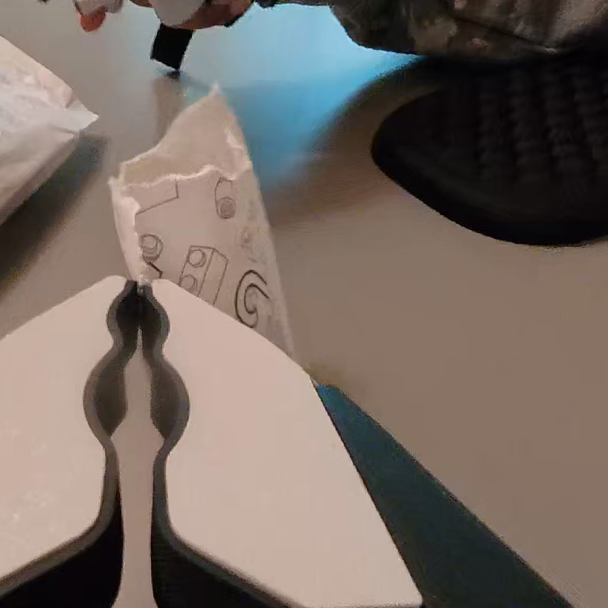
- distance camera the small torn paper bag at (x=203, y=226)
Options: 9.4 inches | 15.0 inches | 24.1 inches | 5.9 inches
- 5.9 inches
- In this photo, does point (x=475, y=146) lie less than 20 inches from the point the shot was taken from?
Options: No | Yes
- Yes
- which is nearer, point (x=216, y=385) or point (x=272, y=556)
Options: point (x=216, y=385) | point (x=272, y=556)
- point (x=272, y=556)
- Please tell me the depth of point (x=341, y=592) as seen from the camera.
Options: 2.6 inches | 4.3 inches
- 2.6 inches
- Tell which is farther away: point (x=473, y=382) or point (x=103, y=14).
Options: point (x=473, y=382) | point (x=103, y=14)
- point (x=103, y=14)
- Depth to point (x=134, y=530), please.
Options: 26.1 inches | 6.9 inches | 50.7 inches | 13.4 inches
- 6.9 inches
